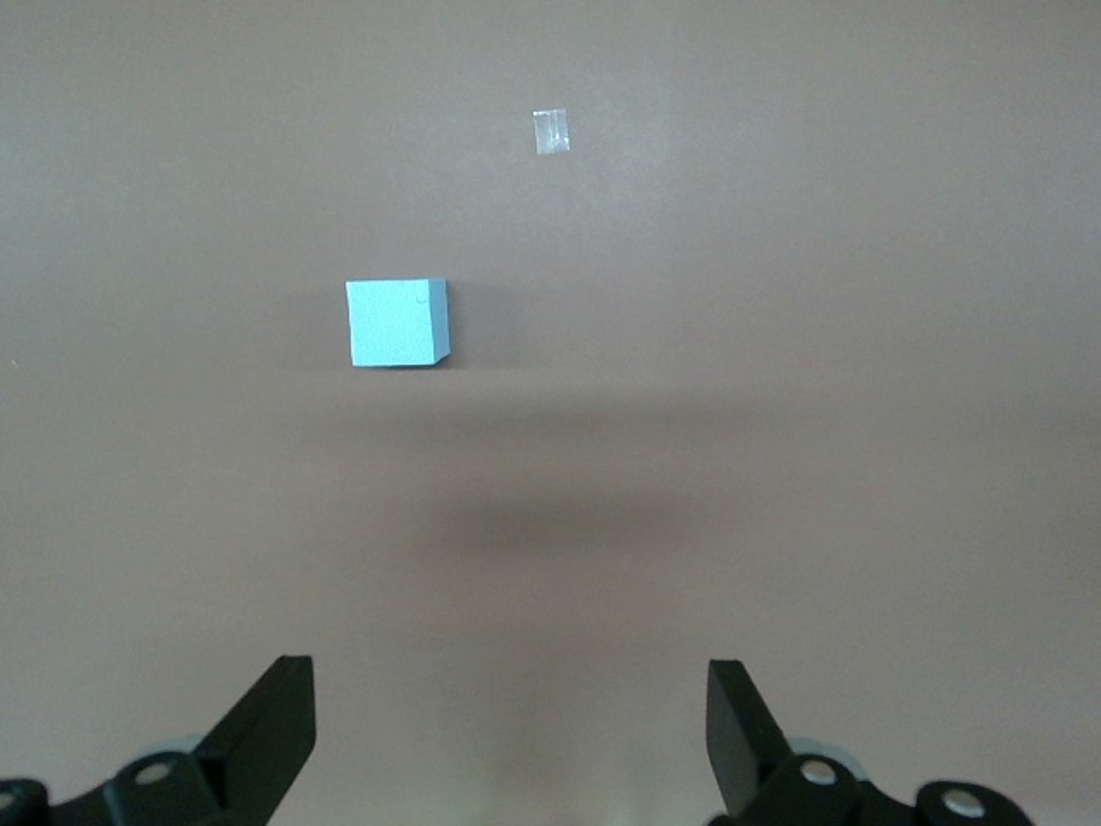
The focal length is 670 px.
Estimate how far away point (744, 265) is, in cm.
50.6
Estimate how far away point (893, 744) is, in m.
0.594
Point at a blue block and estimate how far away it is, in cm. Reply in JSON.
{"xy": [396, 317], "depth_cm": 47.1}
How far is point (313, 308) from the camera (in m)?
0.524
